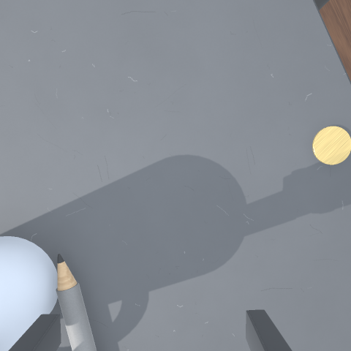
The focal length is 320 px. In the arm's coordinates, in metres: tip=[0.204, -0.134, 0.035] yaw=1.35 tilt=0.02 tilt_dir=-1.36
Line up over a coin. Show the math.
Coin: at (332, 145)
Where the gripper would land: (161, 276)
Gap right in the image ≈ 0.114 m
Gap up in the image ≈ 0.087 m
Image right, in the arm's axes = (cos(yaw), sin(yaw)) = (cos(1.35), sin(1.35)) = (0.219, 0.976)
Image up, in the arm's axes = (-sin(yaw), cos(yaw)) = (-0.976, 0.219)
Move = gap right × image right + gap up × image up = 0.114 × (0.219, 0.976) + 0.087 × (-0.976, 0.219) = (-0.060, 0.130) m
Target = tip + move = (0.204, -0.134) + (-0.060, 0.130) = (0.144, -0.004) m
Distance to move = √((-0.060)² + 0.130²) = 0.143 m
Lined up before the move (within 0.02 m)? 0.143 ≥ 0.02, so no
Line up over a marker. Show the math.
Marker: at (73, 309)
Where the gripper would land: (161, 276)
Gap right in the image ≈ -0.055 m
Gap up in the image ≈ -0.015 m
Image right, in the arm's axes = (cos(yaw), sin(yaw)) = (cos(1.35), sin(1.35)) = (0.219, 0.976)
Image up, in the arm's axes = (-sin(yaw), cos(yaw)) = (-0.976, 0.219)
Move = gap right × image right + gap up × image up = -0.055 × (0.219, 0.976) + (-0.015) × (-0.976, 0.219) = (0.003, -0.057) m
Target = tip + move = (0.204, -0.134) + (0.003, -0.057) = (0.207, -0.191) m
Distance to move = √(0.003² + (-0.057)²) = 0.057 m
Lined up before the move (within 0.02 m)? 0.057 ≥ 0.02, so no
